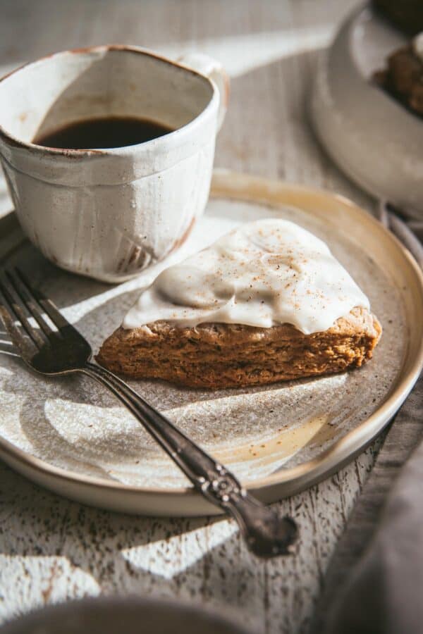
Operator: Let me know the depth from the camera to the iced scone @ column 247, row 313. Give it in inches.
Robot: Depth: 15.5 inches.
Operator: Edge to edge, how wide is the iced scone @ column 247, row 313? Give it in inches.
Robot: That'd be about 2.5 inches.
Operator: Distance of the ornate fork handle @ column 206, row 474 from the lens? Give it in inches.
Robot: 13.8 inches.
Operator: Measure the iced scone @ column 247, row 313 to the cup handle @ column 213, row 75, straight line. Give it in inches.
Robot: Around 5.3 inches.
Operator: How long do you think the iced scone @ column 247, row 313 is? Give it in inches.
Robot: 4.3 inches or so.
